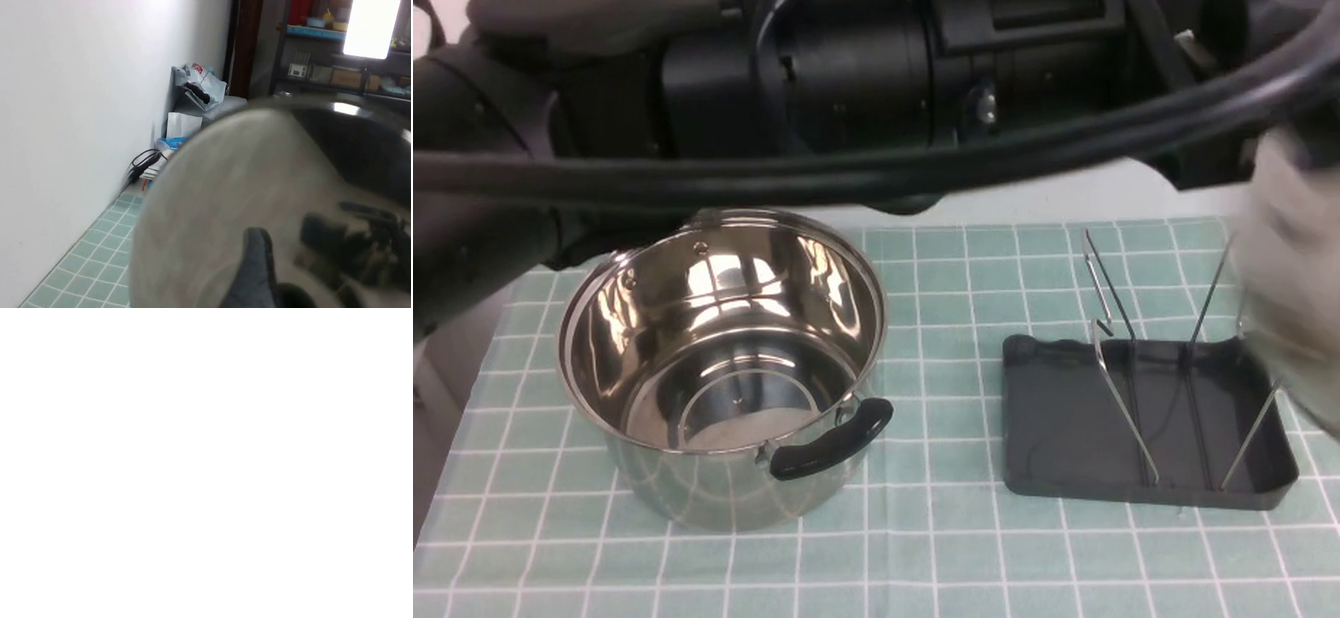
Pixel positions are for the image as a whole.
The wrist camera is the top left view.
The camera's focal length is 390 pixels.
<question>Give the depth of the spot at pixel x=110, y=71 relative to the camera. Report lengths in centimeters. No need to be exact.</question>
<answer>From the lens, the spot at pixel x=110, y=71 is about 88 cm away.</answer>
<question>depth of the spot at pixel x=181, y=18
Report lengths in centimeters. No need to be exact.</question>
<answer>The spot at pixel x=181, y=18 sits 147 cm from the camera.</answer>
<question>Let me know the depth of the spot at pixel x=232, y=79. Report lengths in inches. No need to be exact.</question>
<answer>The distance between the lens and the spot at pixel x=232, y=79 is 141 in.</answer>
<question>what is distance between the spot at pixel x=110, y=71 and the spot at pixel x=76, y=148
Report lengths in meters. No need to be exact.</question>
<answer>A string stretched from the spot at pixel x=110, y=71 to the spot at pixel x=76, y=148 would measure 0.21 m.</answer>
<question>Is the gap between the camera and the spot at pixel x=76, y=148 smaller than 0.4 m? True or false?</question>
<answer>false</answer>
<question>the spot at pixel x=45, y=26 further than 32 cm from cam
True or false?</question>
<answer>true</answer>
